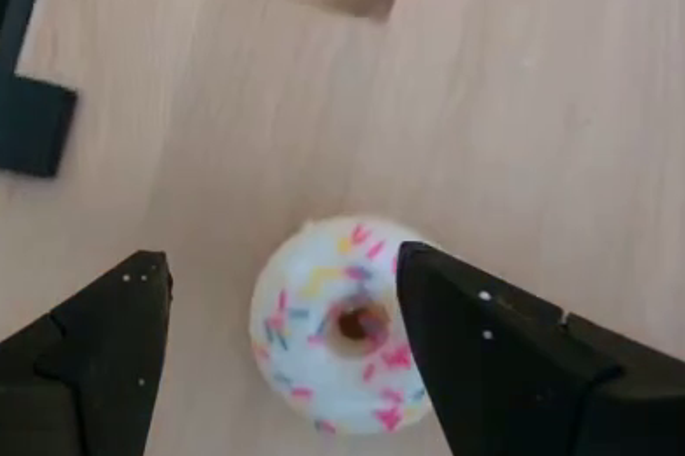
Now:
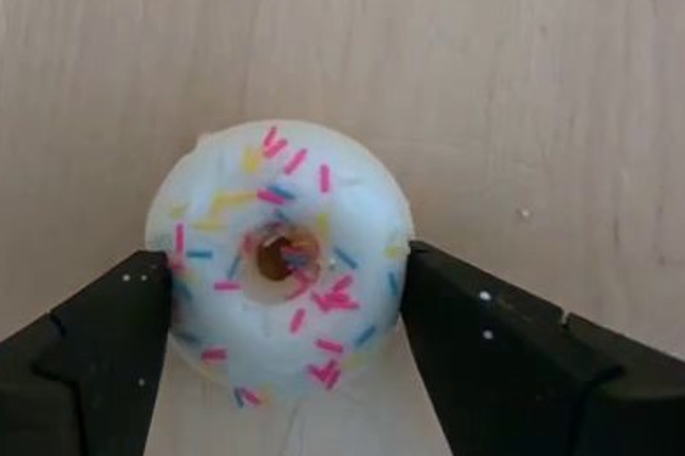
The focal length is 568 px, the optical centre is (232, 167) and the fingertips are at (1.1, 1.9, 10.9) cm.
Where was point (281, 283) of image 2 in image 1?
[358, 343]
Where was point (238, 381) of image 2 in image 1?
[319, 415]
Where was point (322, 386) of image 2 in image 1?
[385, 427]
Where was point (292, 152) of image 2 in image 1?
[374, 242]
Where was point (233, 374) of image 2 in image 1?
[315, 409]
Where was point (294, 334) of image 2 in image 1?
[365, 383]
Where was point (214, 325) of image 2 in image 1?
[303, 369]
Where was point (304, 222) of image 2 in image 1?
[379, 296]
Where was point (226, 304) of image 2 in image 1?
[314, 354]
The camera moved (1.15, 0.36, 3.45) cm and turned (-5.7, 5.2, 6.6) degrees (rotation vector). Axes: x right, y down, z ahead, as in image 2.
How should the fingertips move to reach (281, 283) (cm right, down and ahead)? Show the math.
Same point in image 1: (358, 343)
Lens distortion: small
With the camera's turn undone = (358, 343) rotated by (5.7, -5.2, -6.6) degrees = (318, 268)
Parallax in x = 318 - 281 = 37 px
Pixels from centre = 318 - 232 = 86 px
Depth = (focal length * move right - pixels from centre * move ahead) / parallax = (568 * 1.15 - 86 * 3.45) / 37 = (653.2 - 296.7) / 37 = 356.5 / 37 = 9.6 cm
Right of the camera = (x - centre x) * depth / focal length = (281 - 232) * 9.6 / 568 = 0.8 cm
Down from the camera = (y - centre y) * depth / focal length = (283 - 167) * 9.6 / 568 = 2.0 cm
From the fingertips = (right, down, depth) - fingertips = (0.8, 2.0, 9.6) - (1.1, 1.9, 10.9) = (-0.3, 0.1, -1.3) cm
Between the fingers? yes
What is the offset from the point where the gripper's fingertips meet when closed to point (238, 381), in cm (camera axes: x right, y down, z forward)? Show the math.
Same point in image 1: (319, 415)
Lens distortion: small
With the camera's turn undone = (319, 415) rotated by (5.7, -5.2, -6.6) degrees = (288, 340)
Parallax in x = 288 - 238 = 50 px
Pixels from centre = 288 - 232 = 56 px
Depth = (focal length * move right - pixels from centre * move ahead) / parallax = (568 * 1.15 - 56 * 3.45) / 50 = (653.2 - 193.2) / 50 = 460 / 50 = 9.2 cm
Right of the camera = (x - centre x) * depth / focal length = (238 - 232) * 9.2 / 568 = 0.1 cm
Down from the camera = (y - centre y) * depth / focal length = (381 - 167) * 9.2 / 568 = 3.5 cm
From the fingertips = (right, down, depth) - fingertips = (0.1, 3.5, 9.2) - (1.1, 1.9, 10.9) = (-1.0, 1.6, -1.7) cm
Between the fingers? yes
